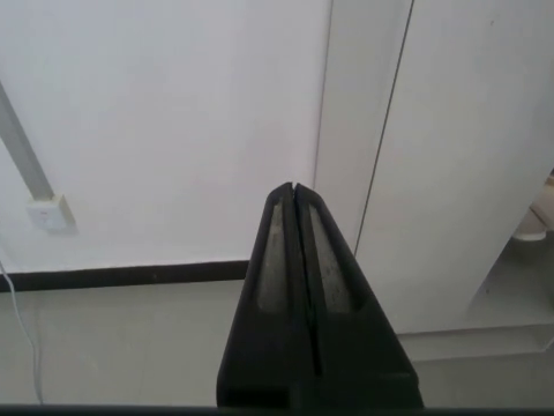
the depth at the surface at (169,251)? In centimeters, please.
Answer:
Approximately 82.6 centimeters.
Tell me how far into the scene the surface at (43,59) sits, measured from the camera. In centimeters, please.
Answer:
Approximately 55.3 centimeters.
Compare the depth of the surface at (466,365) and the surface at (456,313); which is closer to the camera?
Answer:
The surface at (456,313).
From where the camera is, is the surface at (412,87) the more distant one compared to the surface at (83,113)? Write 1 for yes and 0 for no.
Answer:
0
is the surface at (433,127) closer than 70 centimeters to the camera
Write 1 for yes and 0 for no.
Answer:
1
